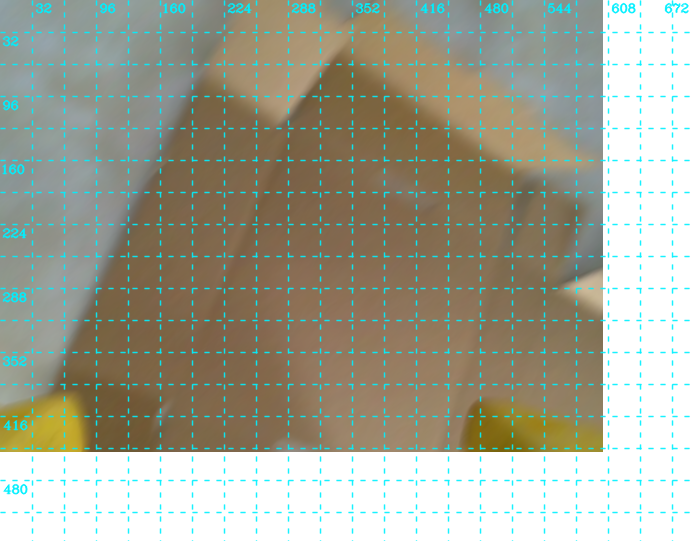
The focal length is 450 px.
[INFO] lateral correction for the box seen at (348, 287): 3.8 centimeters to the right
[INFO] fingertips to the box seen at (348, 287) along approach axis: 13.3 centimeters
